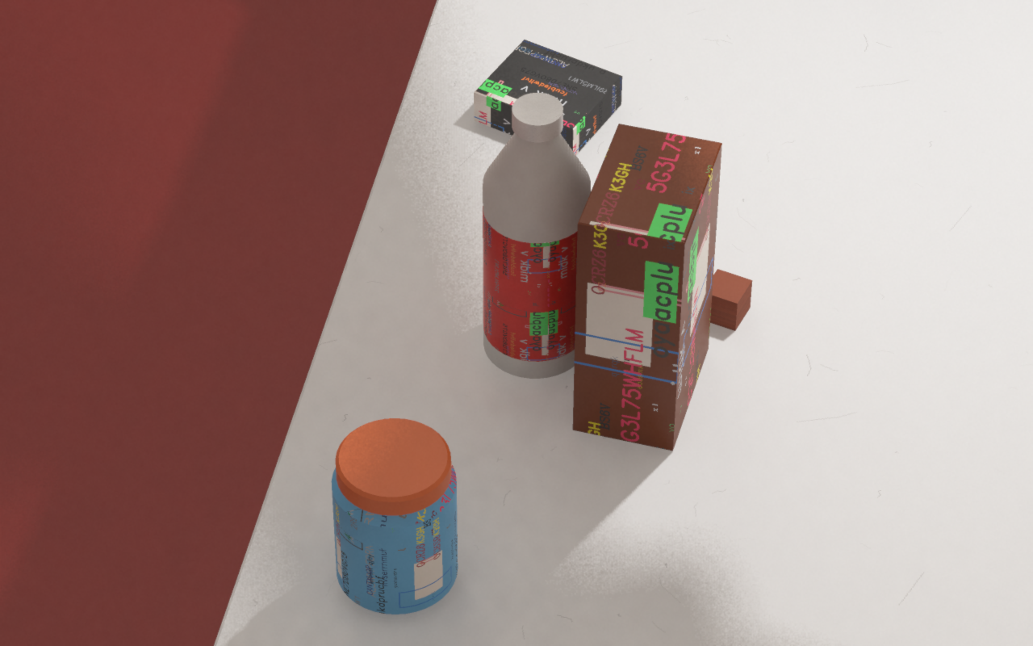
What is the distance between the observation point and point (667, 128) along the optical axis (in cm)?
206.7

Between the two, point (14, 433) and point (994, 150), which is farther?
point (14, 433)

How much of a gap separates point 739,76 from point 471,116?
0.191 metres

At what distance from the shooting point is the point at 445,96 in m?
2.091

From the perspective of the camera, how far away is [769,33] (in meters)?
2.142

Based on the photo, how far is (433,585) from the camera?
173.9 cm

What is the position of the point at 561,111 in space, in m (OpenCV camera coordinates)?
(0.026, -0.124, 1.782)

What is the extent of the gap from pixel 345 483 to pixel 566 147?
25.6 centimetres

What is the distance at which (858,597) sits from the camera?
1.764m

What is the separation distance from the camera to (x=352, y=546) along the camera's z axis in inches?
67.63

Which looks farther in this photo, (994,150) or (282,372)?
(282,372)

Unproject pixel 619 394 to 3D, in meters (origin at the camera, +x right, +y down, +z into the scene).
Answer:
(0.062, 0.043, 1.827)

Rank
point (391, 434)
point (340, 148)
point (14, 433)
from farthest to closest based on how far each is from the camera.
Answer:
point (340, 148), point (14, 433), point (391, 434)

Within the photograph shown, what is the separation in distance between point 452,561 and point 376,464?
0.084 m

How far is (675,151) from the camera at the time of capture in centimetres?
178.7

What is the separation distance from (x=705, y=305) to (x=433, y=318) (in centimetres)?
18.3

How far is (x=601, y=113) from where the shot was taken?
2.058m
